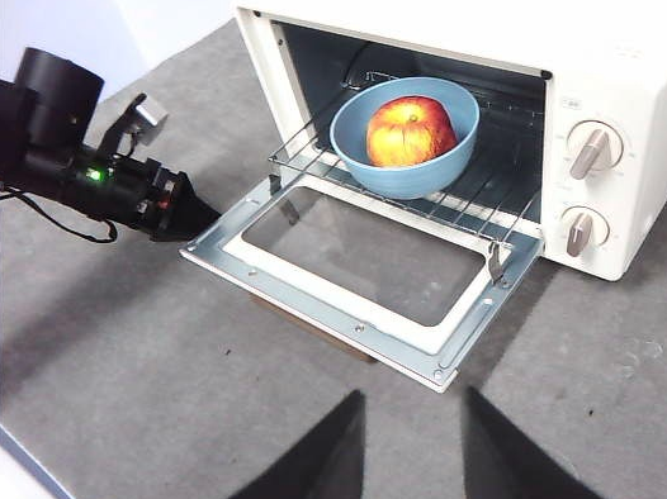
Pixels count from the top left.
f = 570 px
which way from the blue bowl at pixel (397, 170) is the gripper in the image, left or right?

right

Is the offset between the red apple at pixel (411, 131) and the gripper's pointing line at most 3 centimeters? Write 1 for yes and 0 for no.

1

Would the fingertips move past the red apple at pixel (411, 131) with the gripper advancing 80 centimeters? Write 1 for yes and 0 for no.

1

